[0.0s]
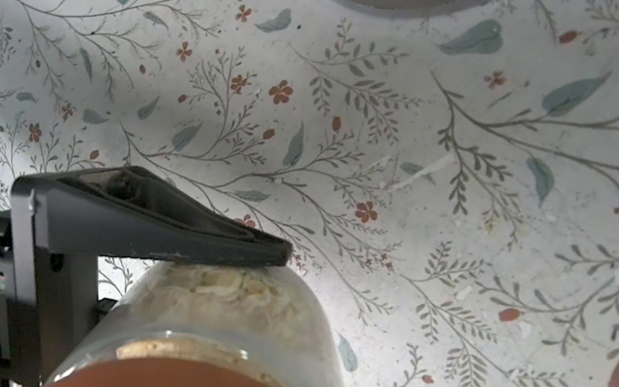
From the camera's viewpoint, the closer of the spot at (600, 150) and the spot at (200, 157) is the spot at (600, 150).
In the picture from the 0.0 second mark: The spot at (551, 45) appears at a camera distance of 33.9 cm.
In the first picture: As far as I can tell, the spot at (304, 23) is 37.5 cm from the camera.
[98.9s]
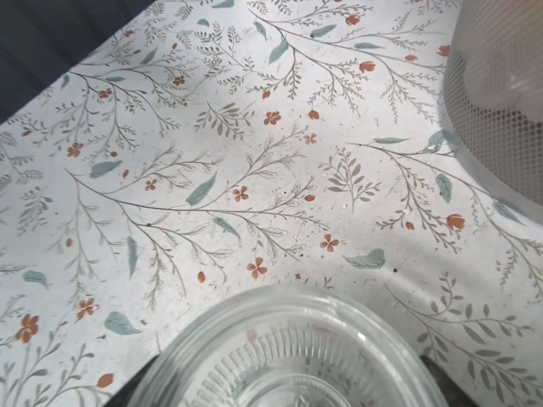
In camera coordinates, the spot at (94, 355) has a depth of 20.0 cm.
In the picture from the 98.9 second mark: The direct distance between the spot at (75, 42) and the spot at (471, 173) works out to 52.2 cm.
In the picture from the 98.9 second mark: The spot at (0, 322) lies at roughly 23.0 cm from the camera.
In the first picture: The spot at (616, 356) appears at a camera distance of 31.5 cm.
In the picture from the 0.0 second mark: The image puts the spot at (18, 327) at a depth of 13.4 cm.
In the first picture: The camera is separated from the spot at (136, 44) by 41.0 cm.
